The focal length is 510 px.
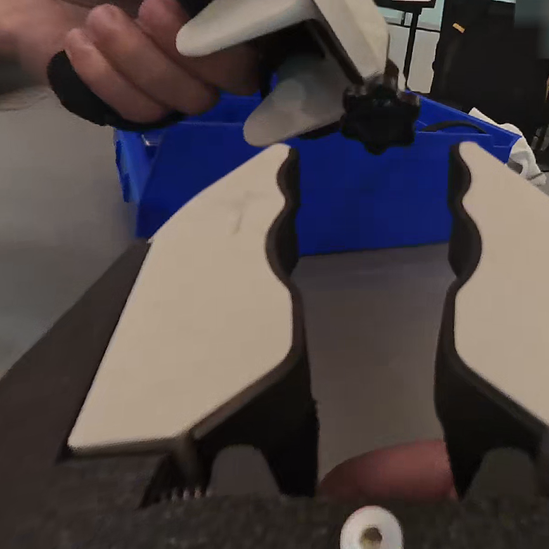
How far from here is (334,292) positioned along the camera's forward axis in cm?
34.9

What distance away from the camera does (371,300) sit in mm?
342

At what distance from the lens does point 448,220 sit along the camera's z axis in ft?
1.353

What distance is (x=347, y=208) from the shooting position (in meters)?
0.371

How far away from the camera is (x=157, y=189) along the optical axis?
1.048ft

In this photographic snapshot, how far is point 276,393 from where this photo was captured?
7.4 cm

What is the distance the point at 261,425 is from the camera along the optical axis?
0.076 meters
